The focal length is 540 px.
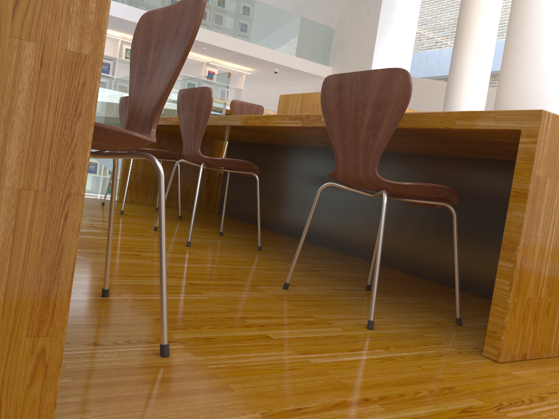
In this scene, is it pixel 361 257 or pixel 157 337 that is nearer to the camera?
pixel 157 337

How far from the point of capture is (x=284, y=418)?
83 cm

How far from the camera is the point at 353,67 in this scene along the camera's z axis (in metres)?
9.88

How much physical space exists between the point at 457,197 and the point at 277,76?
9.86 metres

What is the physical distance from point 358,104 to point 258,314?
2.14ft

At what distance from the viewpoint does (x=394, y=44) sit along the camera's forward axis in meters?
9.55

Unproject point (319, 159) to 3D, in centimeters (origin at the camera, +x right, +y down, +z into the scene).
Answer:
(23, -29, 316)

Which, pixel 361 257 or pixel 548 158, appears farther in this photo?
pixel 361 257

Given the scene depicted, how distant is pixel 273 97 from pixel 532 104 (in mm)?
10266

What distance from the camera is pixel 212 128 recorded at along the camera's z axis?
9.79 ft

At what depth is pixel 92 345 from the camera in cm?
101

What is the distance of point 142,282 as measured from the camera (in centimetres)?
157

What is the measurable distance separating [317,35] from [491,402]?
9.95 m

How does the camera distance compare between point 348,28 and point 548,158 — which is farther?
point 348,28

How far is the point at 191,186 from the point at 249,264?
218cm

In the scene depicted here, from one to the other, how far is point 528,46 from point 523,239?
1.48 metres

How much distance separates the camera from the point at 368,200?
278cm

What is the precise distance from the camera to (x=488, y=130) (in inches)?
54.6

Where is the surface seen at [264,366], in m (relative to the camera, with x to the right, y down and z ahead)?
(-0.03, 0.30, 1.04)

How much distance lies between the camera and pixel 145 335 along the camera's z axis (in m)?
1.11

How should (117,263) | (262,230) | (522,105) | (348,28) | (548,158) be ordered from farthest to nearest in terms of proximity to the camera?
(348,28)
(262,230)
(522,105)
(117,263)
(548,158)

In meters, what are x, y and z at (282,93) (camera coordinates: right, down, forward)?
(0.06, -2.58, 12.05)

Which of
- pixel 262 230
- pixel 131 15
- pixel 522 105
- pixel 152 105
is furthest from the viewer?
pixel 131 15
